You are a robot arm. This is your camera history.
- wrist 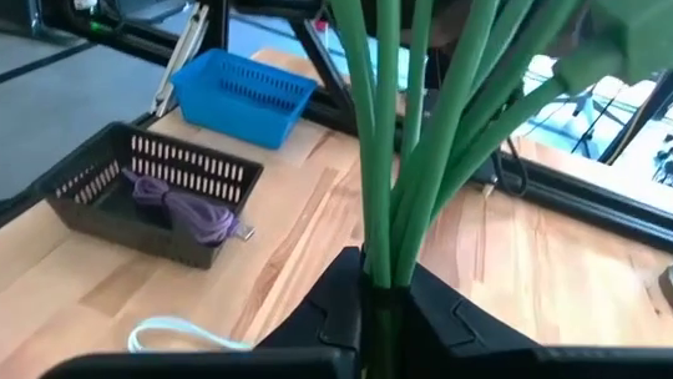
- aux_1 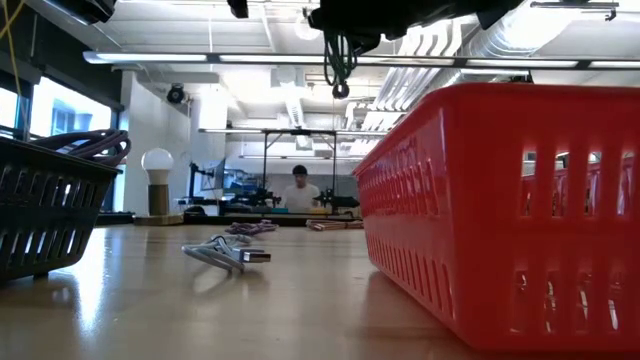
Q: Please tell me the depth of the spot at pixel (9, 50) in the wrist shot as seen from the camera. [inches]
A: 80.6 inches
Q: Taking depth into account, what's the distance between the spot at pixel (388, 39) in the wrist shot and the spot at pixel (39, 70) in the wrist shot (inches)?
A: 97.1 inches
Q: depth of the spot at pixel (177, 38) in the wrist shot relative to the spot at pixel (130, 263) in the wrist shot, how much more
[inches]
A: 11.5 inches
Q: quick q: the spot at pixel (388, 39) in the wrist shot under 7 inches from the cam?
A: yes
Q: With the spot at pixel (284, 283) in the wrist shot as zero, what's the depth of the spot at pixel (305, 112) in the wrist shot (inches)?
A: 8.1 inches
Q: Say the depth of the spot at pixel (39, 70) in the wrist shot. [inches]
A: 77.9 inches
